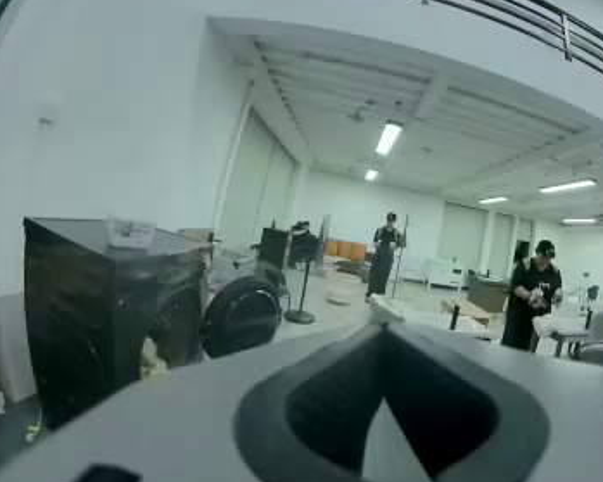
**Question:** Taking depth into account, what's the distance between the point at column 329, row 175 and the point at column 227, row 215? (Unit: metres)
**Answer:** 3.10 m

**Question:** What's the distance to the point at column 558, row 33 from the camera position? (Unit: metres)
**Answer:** 1.15 m

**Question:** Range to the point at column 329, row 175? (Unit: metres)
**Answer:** 5.87 m

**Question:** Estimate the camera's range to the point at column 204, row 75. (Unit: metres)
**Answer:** 1.96 m

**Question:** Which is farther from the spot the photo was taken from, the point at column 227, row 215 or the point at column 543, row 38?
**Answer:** the point at column 227, row 215

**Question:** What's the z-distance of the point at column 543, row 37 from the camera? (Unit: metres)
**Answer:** 1.22 m

